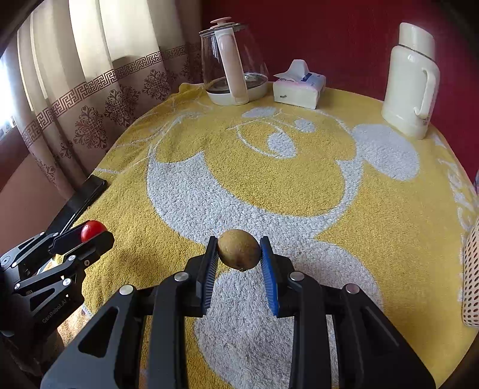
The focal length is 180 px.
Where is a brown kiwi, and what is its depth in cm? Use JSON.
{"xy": [239, 249], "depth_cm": 10.8}
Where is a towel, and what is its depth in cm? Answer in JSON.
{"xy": [344, 227], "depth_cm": 15.2}
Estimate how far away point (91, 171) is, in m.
0.43
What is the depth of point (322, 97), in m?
0.34
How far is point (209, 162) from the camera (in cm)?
24.4
